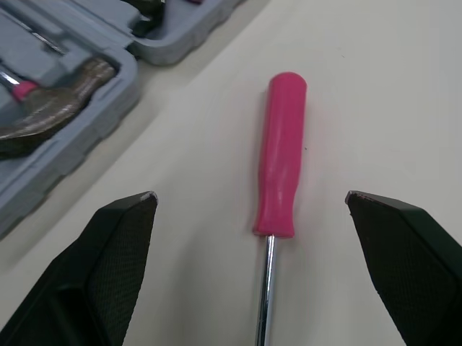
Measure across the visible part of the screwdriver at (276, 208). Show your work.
Actual size ~ 1.5 cm
Opposite edges: (258, 207), (292, 210)
Size in pixels = sqrt((292 - 258)**2 + (210 - 207)**2) = 34 px
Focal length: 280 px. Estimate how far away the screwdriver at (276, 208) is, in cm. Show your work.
Distance = focal length * actual size / size in pixels = 280 * 1.5 / 34 = 12.4 cm
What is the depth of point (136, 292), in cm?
7.8
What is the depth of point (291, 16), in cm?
17.8
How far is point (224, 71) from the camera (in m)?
0.160
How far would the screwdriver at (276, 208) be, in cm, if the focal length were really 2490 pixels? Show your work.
Distance = focal length * actual size / size in pixels = 2490 * 1.5 / 34 = 109.9 cm
